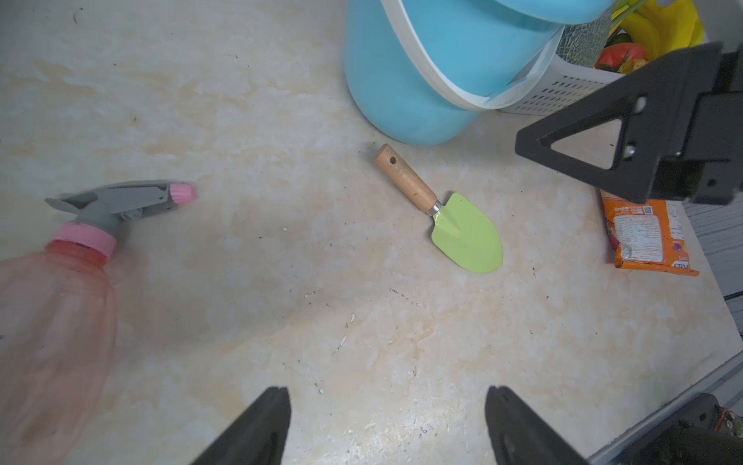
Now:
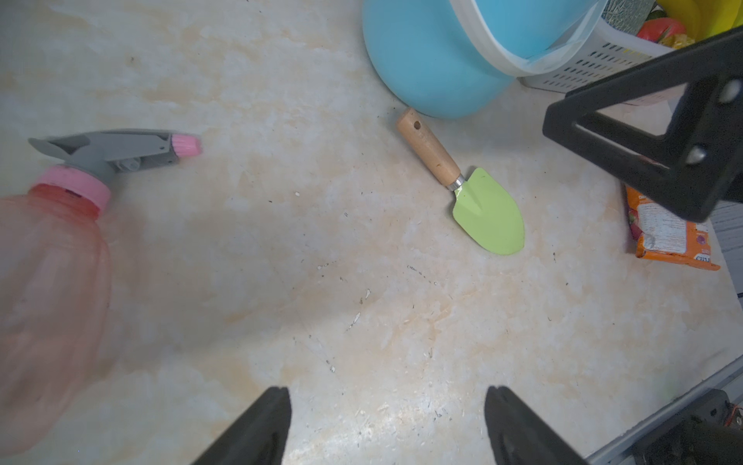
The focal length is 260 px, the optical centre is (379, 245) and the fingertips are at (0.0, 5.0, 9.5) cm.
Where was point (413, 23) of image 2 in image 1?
[383, 71]
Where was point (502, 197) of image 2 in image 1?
[479, 218]
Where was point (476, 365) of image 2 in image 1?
[460, 381]
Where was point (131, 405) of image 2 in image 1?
[135, 433]
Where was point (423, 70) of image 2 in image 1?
[396, 110]
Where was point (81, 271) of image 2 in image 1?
[91, 313]
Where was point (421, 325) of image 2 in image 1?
[405, 345]
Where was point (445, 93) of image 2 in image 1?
[418, 128]
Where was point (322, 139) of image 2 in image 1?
[306, 177]
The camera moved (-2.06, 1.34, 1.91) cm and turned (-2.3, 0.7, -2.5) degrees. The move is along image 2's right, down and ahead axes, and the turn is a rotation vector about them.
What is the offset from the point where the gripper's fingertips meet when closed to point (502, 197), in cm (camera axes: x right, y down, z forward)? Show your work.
Match in image 1: (479, 218)
Lens distortion: small
With the camera's turn undone = (479, 218) rotated by (2.3, -0.7, 2.5) degrees = (477, 212)
Shift in x = 477 - 502 = -25 px
Pixels from centre = 477 - 379 = 98 px
Depth = (focal length * move right - pixels from centre * move ahead) / shift = (260 * (-2.06) - 98 * 1.91) / (-25) = (-535.6 - 187.18) / (-25) = -722.78 / (-25) = 28.9 cm
Right of the camera ~ 13.6 cm
Down from the camera ~ -5.1 cm
From the fingertips = (right, down, depth) - fingertips = (13.6, -5.1, 28.9) - (0.0, 5.0, 9.5) = (13.6, -10.1, 19.4) cm
Between the fingers? no
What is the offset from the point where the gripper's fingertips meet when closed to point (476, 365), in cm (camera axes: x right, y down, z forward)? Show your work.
Match in image 1: (460, 381)
Lens distortion: small
With the camera's turn undone = (460, 381) rotated by (2.3, -0.7, 2.5) degrees = (449, 371)
Shift in x = 449 - 476 = -27 px
Pixels from centre = 449 - 379 = 70 px
Depth = (focal length * move right - pixels from centre * move ahead) / shift = (260 * (-2.06) - 70 * 1.91) / (-27) = (-535.6 - 133.7) / (-27) = -669.3 / (-27) = 24.8 cm
Right of the camera ~ 9.2 cm
Down from the camera ~ 10.6 cm
From the fingertips = (right, down, depth) - fingertips = (9.2, 10.6, 24.8) - (0.0, 5.0, 9.5) = (9.2, 5.6, 15.3) cm
Between the fingers? no
